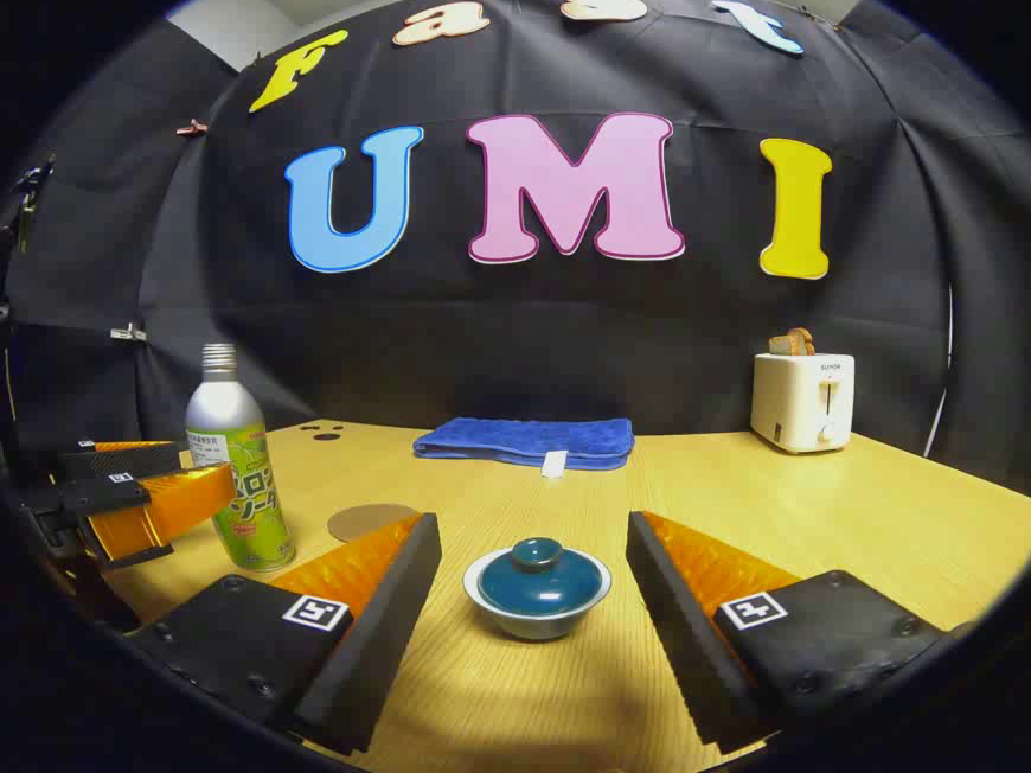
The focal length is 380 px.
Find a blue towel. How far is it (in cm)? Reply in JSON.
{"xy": [512, 442], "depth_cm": 61.3}
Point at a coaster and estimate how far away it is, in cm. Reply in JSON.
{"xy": [354, 522], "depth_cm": 31.0}
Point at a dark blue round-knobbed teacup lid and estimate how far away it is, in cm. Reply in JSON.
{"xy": [538, 581], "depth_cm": 15.4}
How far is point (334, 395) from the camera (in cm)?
76.1
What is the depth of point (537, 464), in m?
0.556
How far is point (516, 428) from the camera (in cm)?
69.2
